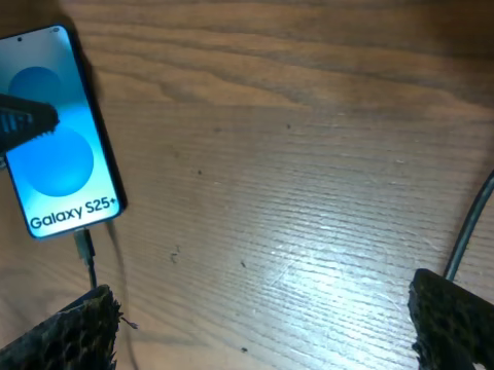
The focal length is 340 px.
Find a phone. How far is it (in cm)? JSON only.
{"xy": [30, 67], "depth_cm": 25.4}
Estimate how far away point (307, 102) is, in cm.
18.8
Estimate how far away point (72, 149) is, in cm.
25.7
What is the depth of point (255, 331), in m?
0.230
